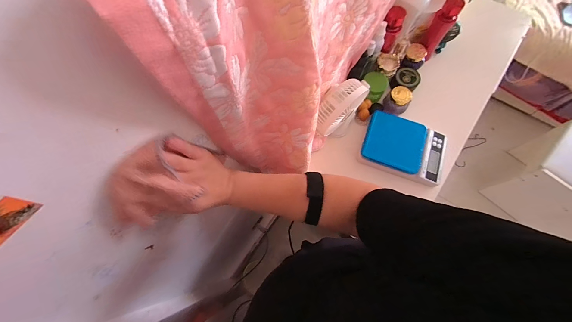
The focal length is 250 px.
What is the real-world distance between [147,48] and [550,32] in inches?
67.42

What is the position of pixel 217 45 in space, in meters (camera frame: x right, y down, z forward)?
(-0.055, -0.092, 0.197)

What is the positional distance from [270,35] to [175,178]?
189mm

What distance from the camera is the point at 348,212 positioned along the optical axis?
0.347 meters

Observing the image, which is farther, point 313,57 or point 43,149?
point 313,57

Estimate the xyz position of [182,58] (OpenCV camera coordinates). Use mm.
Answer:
(-78, -77, 184)

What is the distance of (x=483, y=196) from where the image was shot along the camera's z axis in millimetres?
1322

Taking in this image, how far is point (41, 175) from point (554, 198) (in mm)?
1623

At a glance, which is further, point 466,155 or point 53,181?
point 466,155

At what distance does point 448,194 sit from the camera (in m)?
1.399

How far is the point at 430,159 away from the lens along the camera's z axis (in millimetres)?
639

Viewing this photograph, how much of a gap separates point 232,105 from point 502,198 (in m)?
1.537

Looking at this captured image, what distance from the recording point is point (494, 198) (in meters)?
1.293

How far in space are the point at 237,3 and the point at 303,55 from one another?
3.69 inches

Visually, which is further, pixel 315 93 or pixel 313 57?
pixel 315 93

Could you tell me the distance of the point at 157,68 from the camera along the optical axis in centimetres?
17.7

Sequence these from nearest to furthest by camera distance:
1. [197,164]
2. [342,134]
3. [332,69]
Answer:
[197,164] → [332,69] → [342,134]

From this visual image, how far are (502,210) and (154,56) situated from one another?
171.5 centimetres

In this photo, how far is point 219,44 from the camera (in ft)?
0.646

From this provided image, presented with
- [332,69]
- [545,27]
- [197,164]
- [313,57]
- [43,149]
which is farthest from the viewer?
[545,27]

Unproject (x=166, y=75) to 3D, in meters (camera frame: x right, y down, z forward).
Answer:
(-0.092, -0.066, 0.187)

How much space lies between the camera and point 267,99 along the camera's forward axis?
0.339m

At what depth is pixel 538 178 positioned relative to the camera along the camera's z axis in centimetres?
106.0
